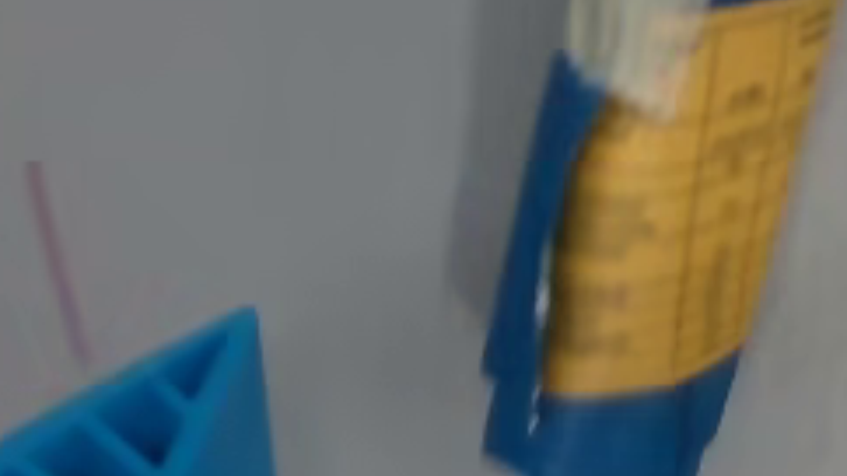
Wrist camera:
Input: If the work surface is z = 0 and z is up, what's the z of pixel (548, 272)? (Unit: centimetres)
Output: Pixel (548, 272) is 3.4 centimeters above the work surface.
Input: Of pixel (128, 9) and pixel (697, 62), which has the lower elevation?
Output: Of pixel (128, 9) and pixel (697, 62), pixel (128, 9) is lower.
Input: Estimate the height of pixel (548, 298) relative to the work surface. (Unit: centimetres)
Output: Measured up from the work surface, pixel (548, 298) is at 3.4 centimeters.
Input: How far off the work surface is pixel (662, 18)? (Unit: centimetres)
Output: Measured up from the work surface, pixel (662, 18) is at 3.6 centimeters.
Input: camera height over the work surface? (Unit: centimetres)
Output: The camera is 27.3 centimeters above the work surface.
